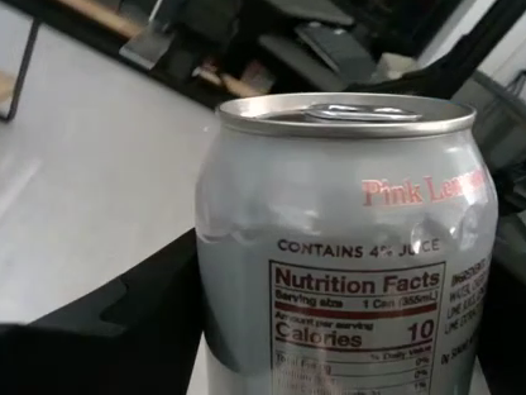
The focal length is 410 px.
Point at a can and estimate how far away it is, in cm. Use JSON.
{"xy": [347, 198], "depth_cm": 6.3}
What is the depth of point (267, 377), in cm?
7.2
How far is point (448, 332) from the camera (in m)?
0.070
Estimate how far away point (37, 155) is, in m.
0.373
